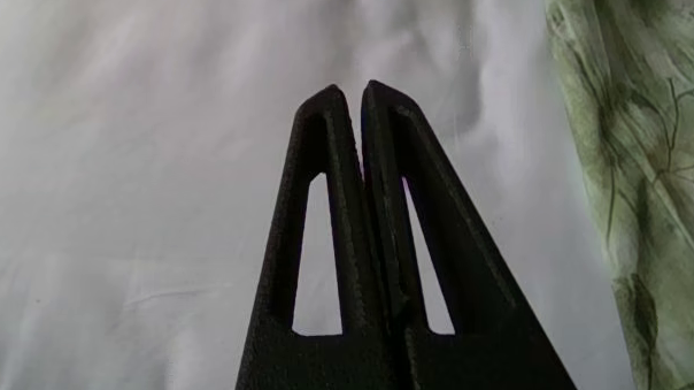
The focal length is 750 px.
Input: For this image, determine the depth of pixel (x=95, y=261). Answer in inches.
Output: About 10.7 in
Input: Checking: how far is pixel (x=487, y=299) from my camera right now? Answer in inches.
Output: About 3.7 in
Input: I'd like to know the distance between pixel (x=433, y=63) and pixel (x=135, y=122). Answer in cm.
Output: About 14.7 cm
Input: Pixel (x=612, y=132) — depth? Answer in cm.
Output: About 34.0 cm
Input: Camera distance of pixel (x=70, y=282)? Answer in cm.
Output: About 26.7 cm
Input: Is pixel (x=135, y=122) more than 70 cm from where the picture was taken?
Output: No
